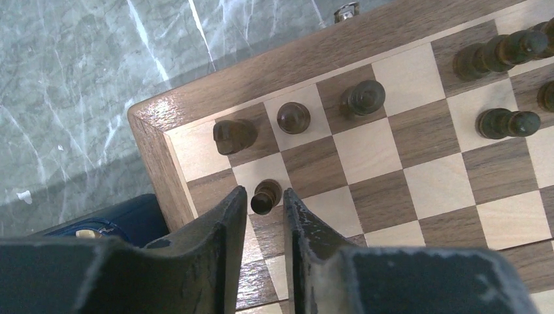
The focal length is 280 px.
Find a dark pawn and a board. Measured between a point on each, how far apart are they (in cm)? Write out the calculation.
Dark pawn: pixel (501, 123), depth: about 13.0 cm
Board: pixel (395, 173), depth: about 15.4 cm
Offset in the image plane: about 4.6 cm
Depth offset = 15.4 - 13.0 = 2.4 cm
Straight-line distance = sqrt(offset in the image plane^2 + depth offset^2) = sqrt(4.6^2 + 2.4^2) = 5.2 cm
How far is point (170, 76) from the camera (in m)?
0.191
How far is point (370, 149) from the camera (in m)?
0.155
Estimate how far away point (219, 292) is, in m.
0.085
